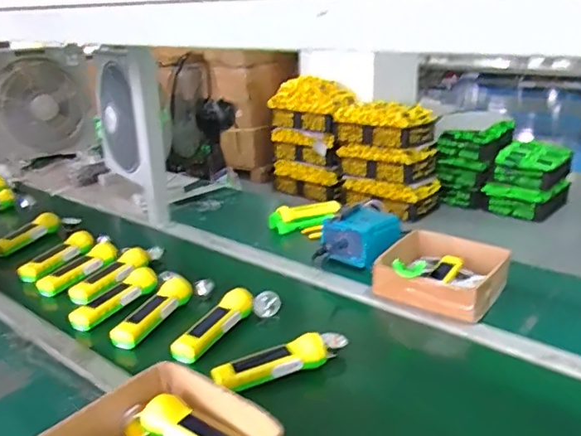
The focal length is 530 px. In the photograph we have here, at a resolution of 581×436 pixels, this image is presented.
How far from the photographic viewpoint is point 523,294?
973mm

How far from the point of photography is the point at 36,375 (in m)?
0.790

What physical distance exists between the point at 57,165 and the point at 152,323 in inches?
48.26

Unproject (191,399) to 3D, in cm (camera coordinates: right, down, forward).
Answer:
(-12.3, 22.5, 66.5)

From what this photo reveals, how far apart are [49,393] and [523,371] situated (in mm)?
758

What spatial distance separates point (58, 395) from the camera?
2.523ft

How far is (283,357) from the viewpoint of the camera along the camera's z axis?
775 millimetres

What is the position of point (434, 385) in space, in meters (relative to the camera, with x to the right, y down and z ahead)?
(0.261, 0.302, 0.949)

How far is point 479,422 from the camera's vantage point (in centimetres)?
92.0

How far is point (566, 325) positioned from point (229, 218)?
86.8 centimetres

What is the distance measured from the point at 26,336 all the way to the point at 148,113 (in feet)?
2.138

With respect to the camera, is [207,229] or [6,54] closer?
[207,229]

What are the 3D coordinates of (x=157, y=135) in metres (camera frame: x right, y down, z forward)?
(-0.358, -0.223, 1.456)

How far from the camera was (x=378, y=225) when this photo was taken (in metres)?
1.107

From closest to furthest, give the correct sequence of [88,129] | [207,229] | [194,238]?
[194,238], [207,229], [88,129]

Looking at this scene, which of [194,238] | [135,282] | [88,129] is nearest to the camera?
[135,282]

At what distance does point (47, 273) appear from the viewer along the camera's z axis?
1104 mm

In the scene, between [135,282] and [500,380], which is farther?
[135,282]

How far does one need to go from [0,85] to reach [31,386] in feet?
4.406

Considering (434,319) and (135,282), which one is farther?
(135,282)

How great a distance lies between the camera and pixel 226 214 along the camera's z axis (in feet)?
4.753

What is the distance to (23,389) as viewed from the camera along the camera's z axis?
77.3 cm

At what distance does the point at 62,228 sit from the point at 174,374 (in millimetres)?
788
